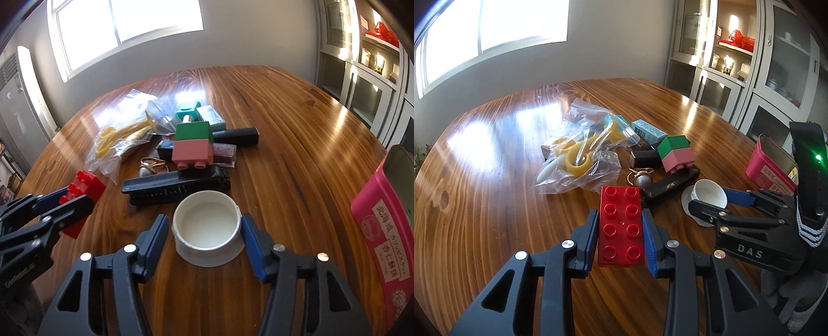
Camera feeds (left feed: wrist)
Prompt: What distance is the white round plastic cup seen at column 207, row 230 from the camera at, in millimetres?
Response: 115 millimetres

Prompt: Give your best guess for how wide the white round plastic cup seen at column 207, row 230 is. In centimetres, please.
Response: 4.9 centimetres

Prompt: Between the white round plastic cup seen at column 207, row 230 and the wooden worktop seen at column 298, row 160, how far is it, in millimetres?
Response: 137 millimetres

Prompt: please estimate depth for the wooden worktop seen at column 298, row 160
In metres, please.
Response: 0.168 metres

